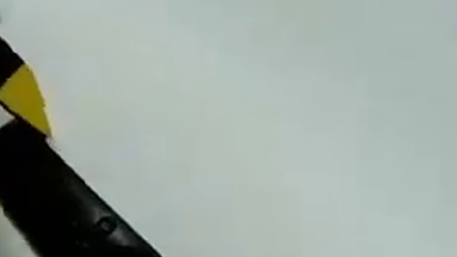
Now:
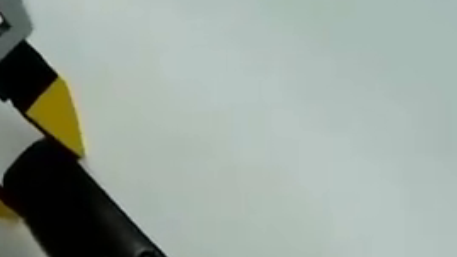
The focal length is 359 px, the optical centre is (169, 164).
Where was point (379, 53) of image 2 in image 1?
[332, 36]
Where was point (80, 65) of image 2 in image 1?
[50, 53]
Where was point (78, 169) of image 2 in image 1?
[46, 147]
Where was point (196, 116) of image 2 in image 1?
[154, 95]
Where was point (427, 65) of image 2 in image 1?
[379, 46]
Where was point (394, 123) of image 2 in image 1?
[345, 98]
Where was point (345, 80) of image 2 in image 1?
[297, 61]
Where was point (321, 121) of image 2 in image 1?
[273, 97]
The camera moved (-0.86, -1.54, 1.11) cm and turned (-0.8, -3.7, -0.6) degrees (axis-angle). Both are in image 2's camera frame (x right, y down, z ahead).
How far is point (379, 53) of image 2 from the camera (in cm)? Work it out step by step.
In image 1: (332, 36)
Lens distortion: too large to triangulate
Depth ≈ 17.0 cm
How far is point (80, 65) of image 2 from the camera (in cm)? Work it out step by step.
In image 1: (50, 53)
Lens distortion: too large to triangulate
Depth ≈ 20.6 cm
